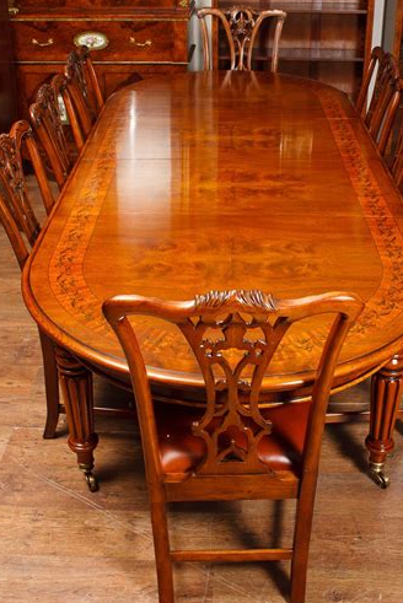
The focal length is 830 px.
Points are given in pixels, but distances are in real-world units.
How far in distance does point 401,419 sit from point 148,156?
115 cm

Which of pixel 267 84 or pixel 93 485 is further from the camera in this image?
pixel 267 84

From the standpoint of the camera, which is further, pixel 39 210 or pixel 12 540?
pixel 39 210

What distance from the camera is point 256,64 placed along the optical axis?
4647 millimetres

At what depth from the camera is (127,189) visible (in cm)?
243

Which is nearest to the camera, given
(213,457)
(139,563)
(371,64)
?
(213,457)

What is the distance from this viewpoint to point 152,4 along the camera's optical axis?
163 inches

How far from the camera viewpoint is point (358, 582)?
2.06m

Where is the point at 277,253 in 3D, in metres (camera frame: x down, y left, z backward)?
(-0.12, -0.18, -2.03)

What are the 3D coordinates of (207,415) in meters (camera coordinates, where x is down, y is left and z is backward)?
(0.22, -0.01, -1.64)

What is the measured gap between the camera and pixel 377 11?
456 centimetres

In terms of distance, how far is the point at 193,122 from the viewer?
9.96 feet

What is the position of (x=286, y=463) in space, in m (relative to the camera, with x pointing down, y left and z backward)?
(0.35, -0.19, -1.83)

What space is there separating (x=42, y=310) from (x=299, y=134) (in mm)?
1403

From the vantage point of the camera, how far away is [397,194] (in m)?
2.39

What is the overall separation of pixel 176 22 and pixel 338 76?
42.5 inches

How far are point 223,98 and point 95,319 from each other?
178 centimetres

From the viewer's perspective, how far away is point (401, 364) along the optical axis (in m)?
2.08

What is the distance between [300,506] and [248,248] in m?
0.62

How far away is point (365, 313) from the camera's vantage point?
181 cm

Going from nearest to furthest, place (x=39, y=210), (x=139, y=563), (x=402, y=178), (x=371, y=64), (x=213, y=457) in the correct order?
(x=213, y=457)
(x=139, y=563)
(x=402, y=178)
(x=371, y=64)
(x=39, y=210)

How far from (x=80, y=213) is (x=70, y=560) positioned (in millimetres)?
902

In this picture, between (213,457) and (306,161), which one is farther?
(306,161)
